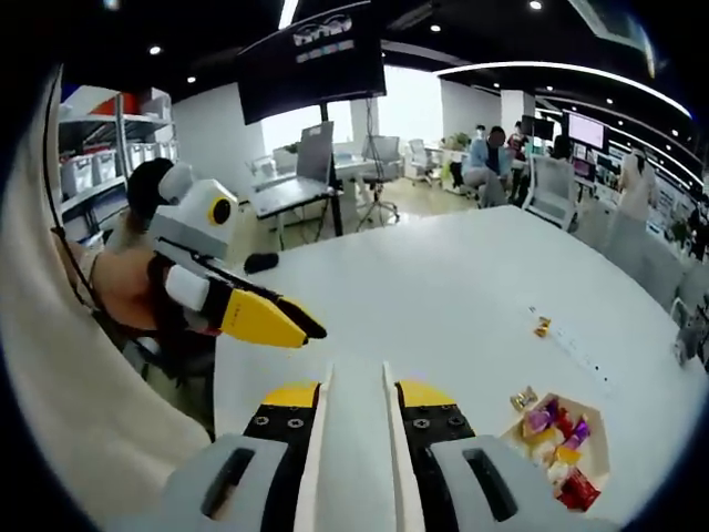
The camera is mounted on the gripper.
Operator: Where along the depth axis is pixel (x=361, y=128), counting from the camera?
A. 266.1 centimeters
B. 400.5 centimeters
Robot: B
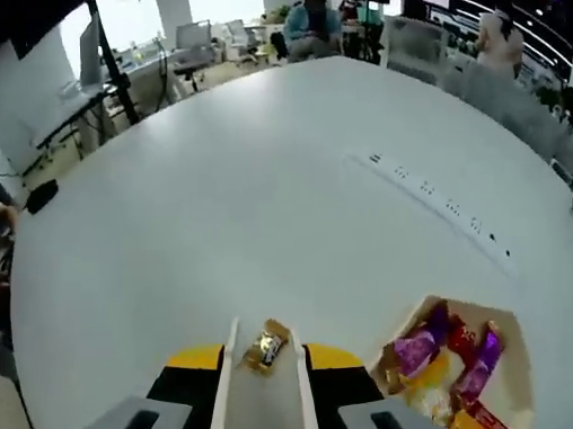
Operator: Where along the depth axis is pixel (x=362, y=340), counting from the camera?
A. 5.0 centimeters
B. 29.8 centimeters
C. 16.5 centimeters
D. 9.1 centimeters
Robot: C
